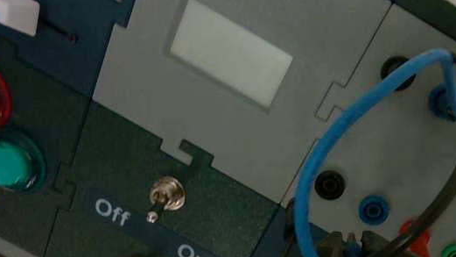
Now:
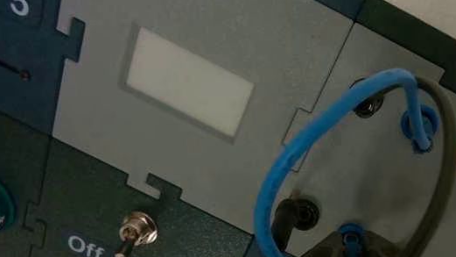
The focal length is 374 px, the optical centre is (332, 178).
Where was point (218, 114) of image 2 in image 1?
[256, 84]
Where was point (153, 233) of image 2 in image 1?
[181, 199]
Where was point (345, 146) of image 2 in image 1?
[374, 120]
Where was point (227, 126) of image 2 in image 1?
[263, 97]
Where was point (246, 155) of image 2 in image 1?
[279, 125]
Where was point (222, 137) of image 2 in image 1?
[258, 107]
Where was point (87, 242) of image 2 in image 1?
[115, 206]
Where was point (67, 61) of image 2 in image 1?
[116, 27]
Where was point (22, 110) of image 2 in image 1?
[66, 72]
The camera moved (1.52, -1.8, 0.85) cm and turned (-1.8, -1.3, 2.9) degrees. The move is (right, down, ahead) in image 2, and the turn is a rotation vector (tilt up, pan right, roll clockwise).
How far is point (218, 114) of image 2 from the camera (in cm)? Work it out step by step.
In image 1: (256, 84)
Lens distortion: small
Corrected for the turn = (256, 84) rotated by (1.8, 1.3, -2.9) degrees = (259, 76)
Disparity in x = 259 - 218 = 41 px
Pixels from centre = 259 - 332 = -73 px
Depth = (focal length · move right - pixels from centre · move ahead) / disparity = (374 · 1.52 - (-73) · 0.85) / 41 = (568.48 - (-62.05)) / 41 = 630.53 / 41 = 15.4 cm
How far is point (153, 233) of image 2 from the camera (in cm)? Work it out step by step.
In image 1: (181, 199)
Lens distortion: small
Corrected for the turn = (181, 199) rotated by (1.8, 1.3, -2.9) degrees = (192, 194)
Disparity in x = 192 - 153 = 39 px
Pixels from centre = 192 - 332 = -140 px
Depth = (focal length · move right - pixels from centre · move ahead) / disparity = (374 · 1.52 - (-140) · 0.85) / 39 = (568.48 - (-119)) / 39 = 687.48 / 39 = 17.6 cm
